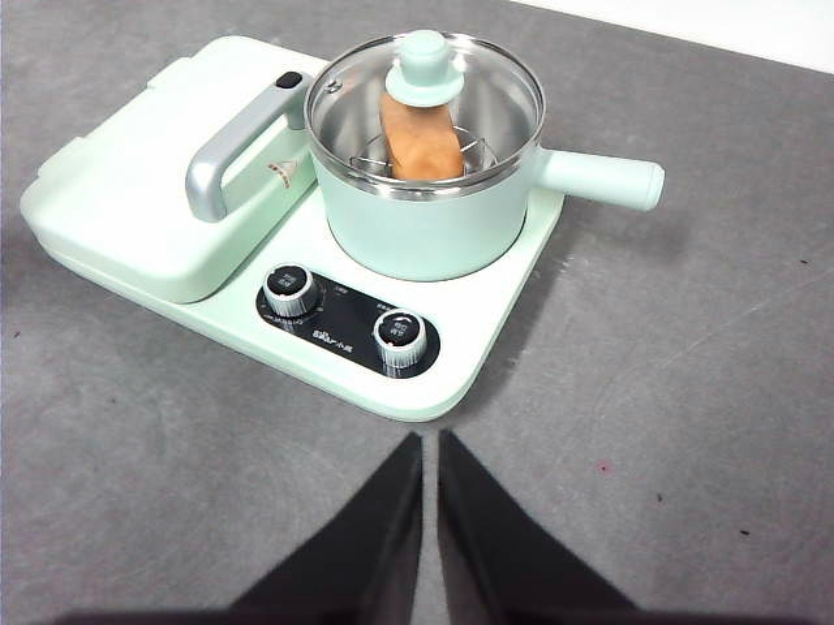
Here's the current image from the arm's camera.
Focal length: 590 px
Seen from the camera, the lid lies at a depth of 36.2 centimeters.
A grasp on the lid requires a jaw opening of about 10.7 centimeters.
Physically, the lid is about 15.3 centimeters in length.
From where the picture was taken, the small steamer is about 36.2 centimeters away.
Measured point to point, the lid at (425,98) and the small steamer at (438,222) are 7.6 centimeters apart.
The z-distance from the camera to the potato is 38.1 centimeters.
